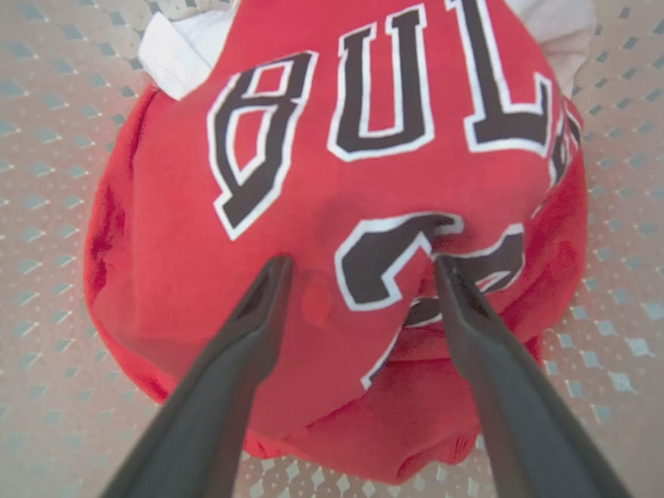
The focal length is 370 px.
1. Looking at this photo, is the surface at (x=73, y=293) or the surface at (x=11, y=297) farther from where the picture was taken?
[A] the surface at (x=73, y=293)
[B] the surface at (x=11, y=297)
A
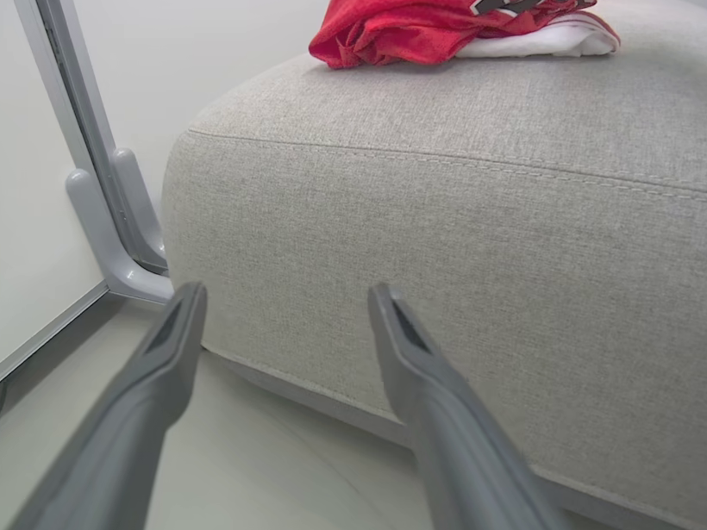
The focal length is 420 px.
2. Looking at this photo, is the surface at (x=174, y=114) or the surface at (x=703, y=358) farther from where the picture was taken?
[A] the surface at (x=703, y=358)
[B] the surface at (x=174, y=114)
B
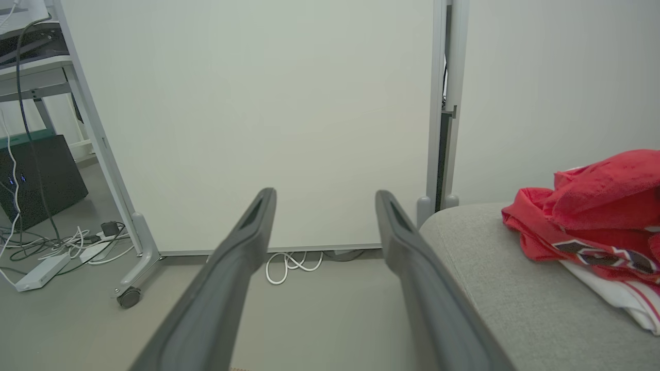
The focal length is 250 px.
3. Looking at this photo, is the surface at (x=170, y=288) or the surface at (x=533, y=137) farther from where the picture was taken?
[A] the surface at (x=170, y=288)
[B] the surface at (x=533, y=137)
A
